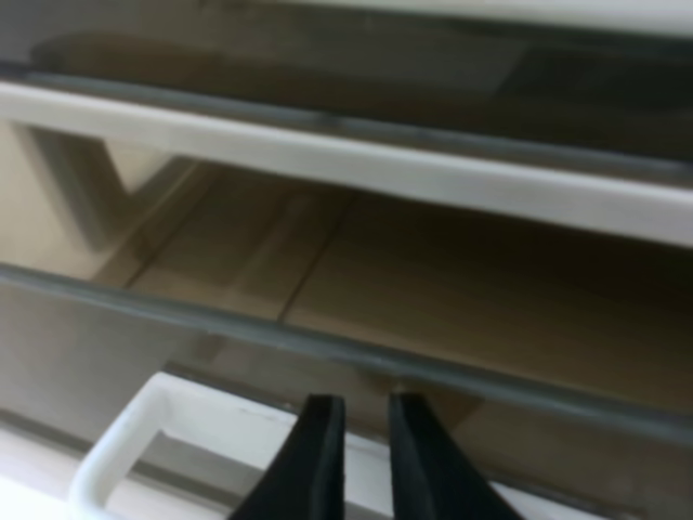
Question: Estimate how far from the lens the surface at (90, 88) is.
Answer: 17.4 cm

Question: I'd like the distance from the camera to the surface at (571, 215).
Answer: 13.0 cm

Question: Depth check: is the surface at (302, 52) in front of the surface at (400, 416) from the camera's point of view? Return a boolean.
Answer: false

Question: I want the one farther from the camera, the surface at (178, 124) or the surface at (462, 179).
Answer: the surface at (178, 124)

